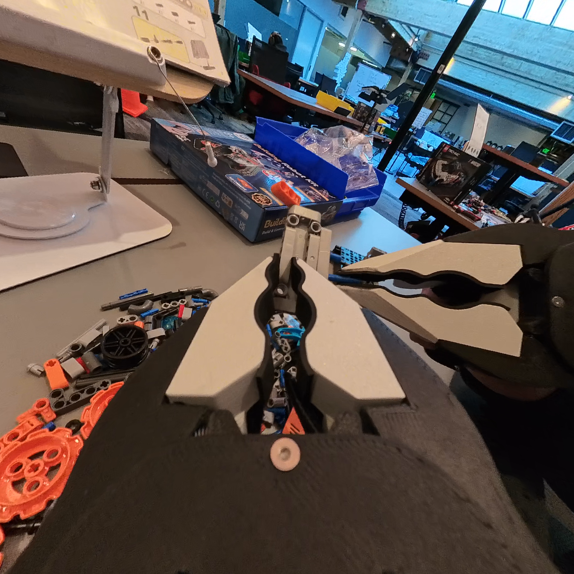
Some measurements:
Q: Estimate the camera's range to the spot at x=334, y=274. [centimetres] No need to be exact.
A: 15 centimetres
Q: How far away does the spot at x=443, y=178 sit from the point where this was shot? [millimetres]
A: 1556 millimetres
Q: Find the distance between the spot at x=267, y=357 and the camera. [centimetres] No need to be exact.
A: 8 centimetres
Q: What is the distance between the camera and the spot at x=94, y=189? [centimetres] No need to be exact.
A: 32 centimetres
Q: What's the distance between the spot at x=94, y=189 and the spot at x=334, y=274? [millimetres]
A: 352 millimetres
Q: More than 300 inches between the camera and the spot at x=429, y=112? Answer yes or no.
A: no
